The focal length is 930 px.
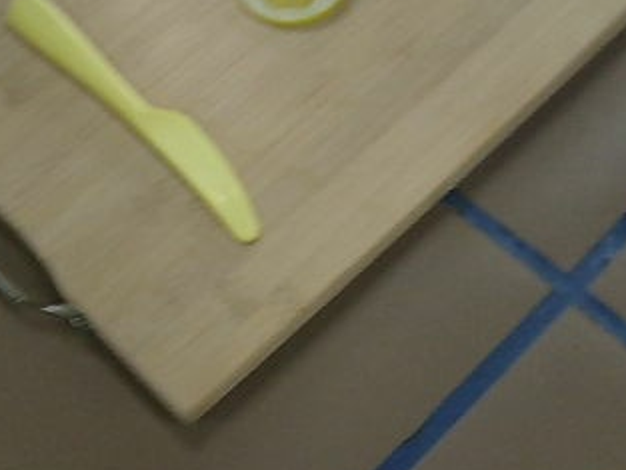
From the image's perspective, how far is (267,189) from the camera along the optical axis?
1.365ft

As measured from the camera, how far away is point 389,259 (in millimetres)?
424

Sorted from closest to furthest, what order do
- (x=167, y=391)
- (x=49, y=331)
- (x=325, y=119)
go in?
(x=167, y=391), (x=49, y=331), (x=325, y=119)

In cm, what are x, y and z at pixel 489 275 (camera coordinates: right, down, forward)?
(7.7, 1.8, 42.3)

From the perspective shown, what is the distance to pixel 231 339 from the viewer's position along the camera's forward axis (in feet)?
1.271

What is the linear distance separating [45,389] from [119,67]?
0.157 meters

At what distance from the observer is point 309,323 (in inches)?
16.17

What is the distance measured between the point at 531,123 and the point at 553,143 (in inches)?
0.55

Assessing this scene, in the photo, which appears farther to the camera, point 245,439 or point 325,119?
point 325,119

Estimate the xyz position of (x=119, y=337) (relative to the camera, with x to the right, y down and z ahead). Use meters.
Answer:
(-0.082, 0.043, 0.387)

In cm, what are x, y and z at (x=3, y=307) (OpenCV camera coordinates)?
(-14.0, 3.3, 40.9)

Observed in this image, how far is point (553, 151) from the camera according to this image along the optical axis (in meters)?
0.448

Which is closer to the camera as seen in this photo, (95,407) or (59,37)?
(95,407)

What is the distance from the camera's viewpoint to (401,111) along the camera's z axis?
0.434m

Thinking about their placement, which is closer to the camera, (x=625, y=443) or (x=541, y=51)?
(x=625, y=443)

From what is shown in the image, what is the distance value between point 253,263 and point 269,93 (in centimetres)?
8.6

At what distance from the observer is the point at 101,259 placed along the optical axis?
0.401m

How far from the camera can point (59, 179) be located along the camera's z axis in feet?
1.364

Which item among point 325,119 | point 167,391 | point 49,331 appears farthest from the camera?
point 325,119

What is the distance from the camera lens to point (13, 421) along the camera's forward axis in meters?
0.388

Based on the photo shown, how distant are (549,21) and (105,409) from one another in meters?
0.273

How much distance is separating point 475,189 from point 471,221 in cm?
1.6
